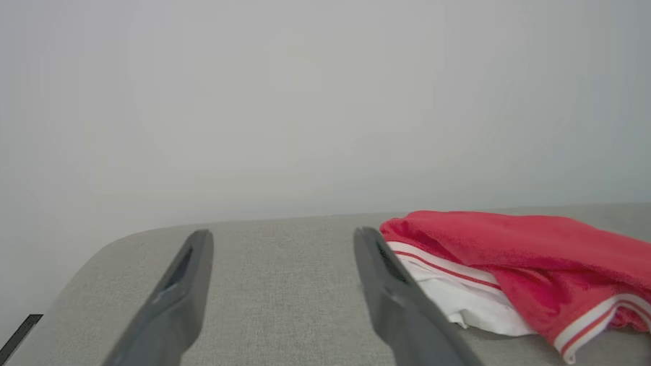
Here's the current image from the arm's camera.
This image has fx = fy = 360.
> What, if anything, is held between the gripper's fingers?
The gripper is not holding anything.
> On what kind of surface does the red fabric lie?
A grey, textured flat surface
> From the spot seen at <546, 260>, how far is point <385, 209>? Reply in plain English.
~0.379 metres
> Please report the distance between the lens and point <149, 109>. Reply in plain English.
I'd say 0.540 metres.
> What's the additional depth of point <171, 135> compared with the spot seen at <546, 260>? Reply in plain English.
Around 0.266 metres, I think.
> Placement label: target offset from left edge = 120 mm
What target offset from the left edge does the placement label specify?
120 mm
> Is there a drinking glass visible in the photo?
No, there is no drinking glass visible.
